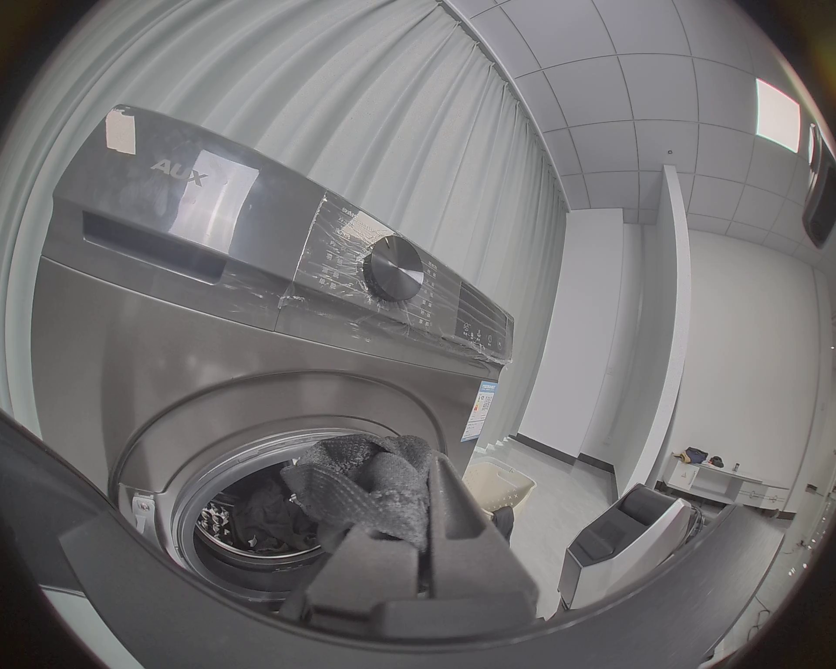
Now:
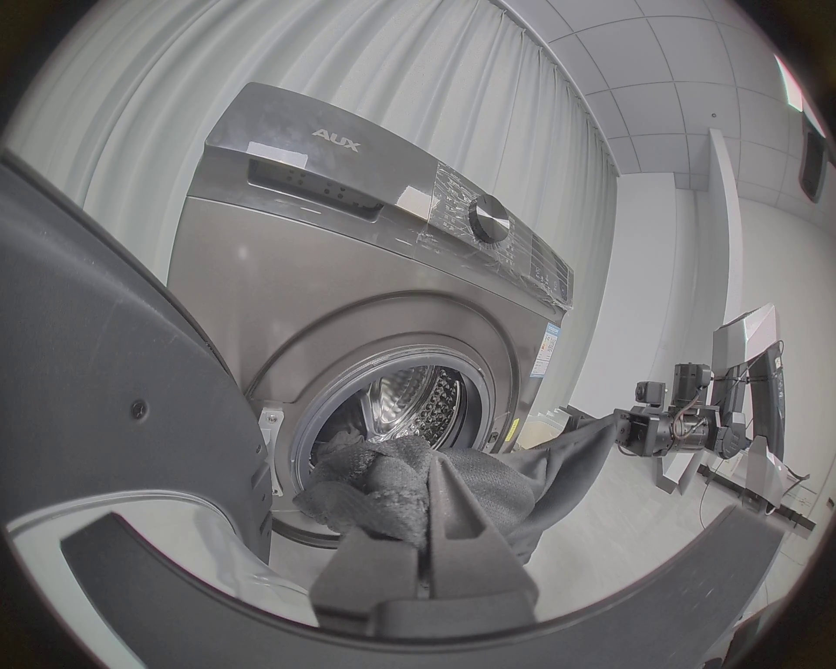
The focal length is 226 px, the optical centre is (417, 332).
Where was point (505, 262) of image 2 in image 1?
[418, 323]
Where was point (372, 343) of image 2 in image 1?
[236, 434]
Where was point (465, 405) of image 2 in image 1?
hidden
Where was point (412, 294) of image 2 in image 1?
[281, 375]
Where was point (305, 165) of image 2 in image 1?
[131, 213]
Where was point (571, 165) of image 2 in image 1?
[522, 201]
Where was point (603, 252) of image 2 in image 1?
[550, 285]
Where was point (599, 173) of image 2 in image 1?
[549, 210]
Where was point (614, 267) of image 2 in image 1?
[560, 299]
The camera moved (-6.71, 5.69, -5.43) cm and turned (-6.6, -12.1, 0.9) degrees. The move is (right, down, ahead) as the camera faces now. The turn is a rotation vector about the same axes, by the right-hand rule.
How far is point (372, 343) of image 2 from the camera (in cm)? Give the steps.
In image 1: (236, 434)
Lens distortion: too large to triangulate
Depth ≈ 24.2 cm
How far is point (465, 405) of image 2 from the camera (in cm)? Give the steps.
In image 1: hidden, so can't triangulate
Depth ≈ 39.9 cm
